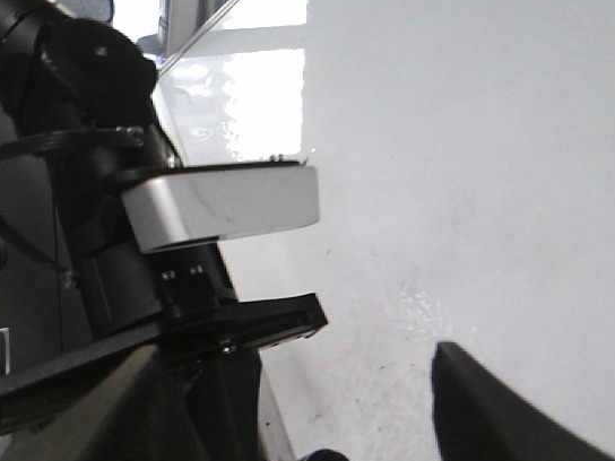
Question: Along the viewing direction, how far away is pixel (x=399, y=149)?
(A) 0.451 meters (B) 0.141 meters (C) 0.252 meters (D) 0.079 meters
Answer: (A) 0.451 meters

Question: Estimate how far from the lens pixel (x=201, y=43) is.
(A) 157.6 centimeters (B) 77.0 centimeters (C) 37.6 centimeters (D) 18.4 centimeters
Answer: (B) 77.0 centimeters

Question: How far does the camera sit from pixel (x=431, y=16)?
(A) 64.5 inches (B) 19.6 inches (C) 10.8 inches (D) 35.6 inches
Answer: (B) 19.6 inches

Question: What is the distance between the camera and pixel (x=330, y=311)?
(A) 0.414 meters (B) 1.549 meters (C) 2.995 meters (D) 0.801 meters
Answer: (A) 0.414 meters

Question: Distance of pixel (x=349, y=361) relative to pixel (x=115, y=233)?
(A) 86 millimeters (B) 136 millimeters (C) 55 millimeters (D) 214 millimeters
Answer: (D) 214 millimeters

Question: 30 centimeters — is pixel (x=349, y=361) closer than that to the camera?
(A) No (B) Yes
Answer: (A) No

